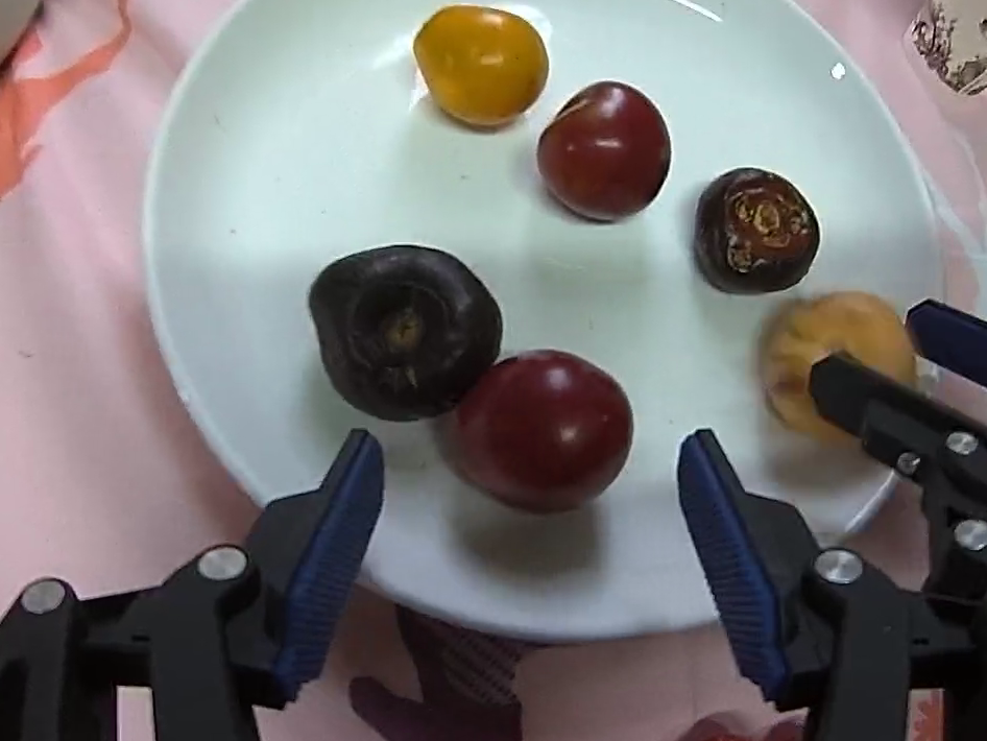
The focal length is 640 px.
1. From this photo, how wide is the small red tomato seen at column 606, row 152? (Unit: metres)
about 0.040 meters
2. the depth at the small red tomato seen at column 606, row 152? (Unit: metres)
about 0.177 meters
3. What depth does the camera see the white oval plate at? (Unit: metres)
about 0.191 meters
